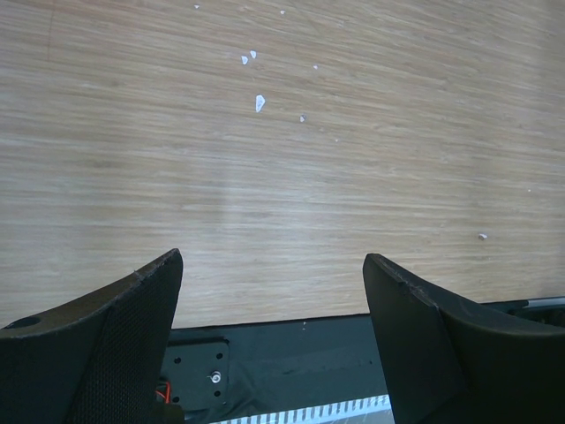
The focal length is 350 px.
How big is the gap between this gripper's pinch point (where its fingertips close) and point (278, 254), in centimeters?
21.6

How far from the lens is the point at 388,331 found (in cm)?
11.5

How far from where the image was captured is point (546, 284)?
0.527 metres

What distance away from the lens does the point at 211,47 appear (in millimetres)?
313

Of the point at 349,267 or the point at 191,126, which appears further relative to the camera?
the point at 349,267

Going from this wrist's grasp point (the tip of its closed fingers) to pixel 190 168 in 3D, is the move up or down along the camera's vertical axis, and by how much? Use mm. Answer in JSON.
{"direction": "up", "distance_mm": 60}

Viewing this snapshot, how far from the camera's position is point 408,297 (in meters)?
0.098

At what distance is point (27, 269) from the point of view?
0.937 ft

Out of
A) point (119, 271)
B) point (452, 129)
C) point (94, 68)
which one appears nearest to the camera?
point (94, 68)

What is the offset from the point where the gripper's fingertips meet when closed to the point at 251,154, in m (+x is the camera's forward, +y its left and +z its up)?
(0.190, 0.028, 0.077)

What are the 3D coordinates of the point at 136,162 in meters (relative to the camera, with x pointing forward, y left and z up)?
(0.304, 0.129, 0.045)

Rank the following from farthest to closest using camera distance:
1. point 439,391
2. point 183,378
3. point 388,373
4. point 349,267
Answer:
point 349,267 → point 183,378 → point 388,373 → point 439,391

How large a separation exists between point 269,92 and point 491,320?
12.00 inches

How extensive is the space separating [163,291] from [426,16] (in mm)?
421

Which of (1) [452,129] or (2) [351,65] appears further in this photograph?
(1) [452,129]

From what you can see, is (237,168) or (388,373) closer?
(388,373)

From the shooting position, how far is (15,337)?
5.3 centimetres

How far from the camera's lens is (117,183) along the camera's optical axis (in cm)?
30.1

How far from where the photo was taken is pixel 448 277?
45.2cm

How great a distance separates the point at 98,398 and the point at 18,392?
2.4cm

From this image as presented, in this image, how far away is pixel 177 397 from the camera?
0.336m

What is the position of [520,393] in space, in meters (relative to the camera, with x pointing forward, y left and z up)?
(0.058, -0.040, -0.030)

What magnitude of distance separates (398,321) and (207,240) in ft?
0.834

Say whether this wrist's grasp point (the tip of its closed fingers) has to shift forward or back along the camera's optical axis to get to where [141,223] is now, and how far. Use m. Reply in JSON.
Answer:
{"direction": "forward", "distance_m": 0.163}

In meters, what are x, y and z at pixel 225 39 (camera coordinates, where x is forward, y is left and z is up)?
(0.317, 0.053, 0.161)

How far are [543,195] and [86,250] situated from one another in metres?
0.586

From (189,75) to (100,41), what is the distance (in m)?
0.074
